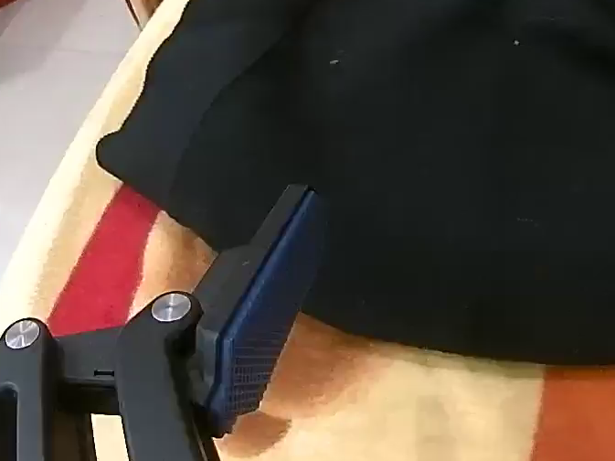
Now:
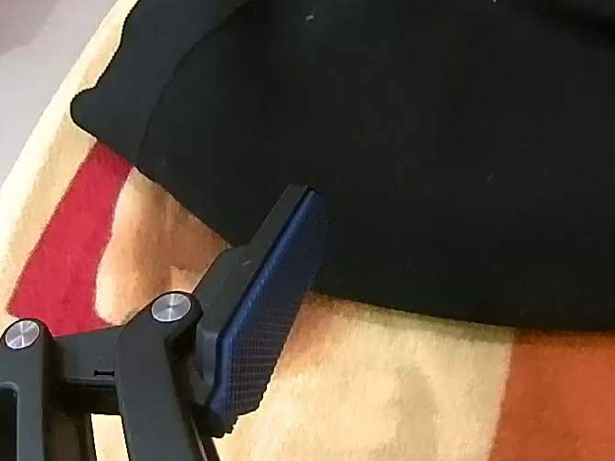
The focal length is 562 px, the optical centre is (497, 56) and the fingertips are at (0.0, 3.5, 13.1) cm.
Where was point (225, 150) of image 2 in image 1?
[258, 198]
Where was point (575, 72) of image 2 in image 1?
[601, 114]
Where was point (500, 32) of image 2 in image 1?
[527, 76]
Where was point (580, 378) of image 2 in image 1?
out of view
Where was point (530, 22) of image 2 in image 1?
[557, 65]
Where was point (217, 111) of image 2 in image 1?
[249, 159]
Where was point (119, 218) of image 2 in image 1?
[148, 260]
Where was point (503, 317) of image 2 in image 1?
[532, 352]
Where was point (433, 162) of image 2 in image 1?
[464, 206]
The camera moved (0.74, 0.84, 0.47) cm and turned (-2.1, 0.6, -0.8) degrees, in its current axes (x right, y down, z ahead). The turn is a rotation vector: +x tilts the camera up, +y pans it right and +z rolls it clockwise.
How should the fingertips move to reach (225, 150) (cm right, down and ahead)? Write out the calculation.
Match in image 1: (258, 198)
Lens distortion: too large to triangulate
Depth ≈ 16.0 cm
Right of the camera ≈ -8.5 cm
Down from the camera ≈ 3.0 cm
Offset = (right, down, depth) − fingertips = (-8.5, 3.0, 16.0) − (0.0, 3.5, 13.1) = (-8.5, -0.5, 2.9) cm
Between the fingers? no
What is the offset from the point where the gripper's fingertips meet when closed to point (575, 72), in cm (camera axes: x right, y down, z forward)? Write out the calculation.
Match in image 1: (601, 114)
Lens distortion: small
Corrected for the turn = (601, 114) rotated by (2.1, -0.6, 0.8) degrees = (594, 95)
Shift in y = 95 − 72 = 23 px
Pixels from centre = 95 − 56 = 39 px
Depth = (focal length × move down − pixels from centre × move ahead) ÷ shift = (562 × 0.84 − 39 × 0.47) ÷ 23 = (472.08 − 18.33) ÷ 23 = 453.75 ÷ 23 = 19.7 cm
Right of the camera = (x − centre x) × depth ÷ focal length = (575 − 497) × 19.7 ÷ 562 = 2.7 cm
Down from the camera = (y − centre y) × depth ÷ focal length = (72 − 56) × 19.7 ÷ 562 = 0.6 cm
Offset = (right, down, depth) − fingertips = (2.7, 0.6, 19.7) − (0.0, 3.5, 13.1) = (2.7, -2.9, 6.6) cm
Between the fingers? no
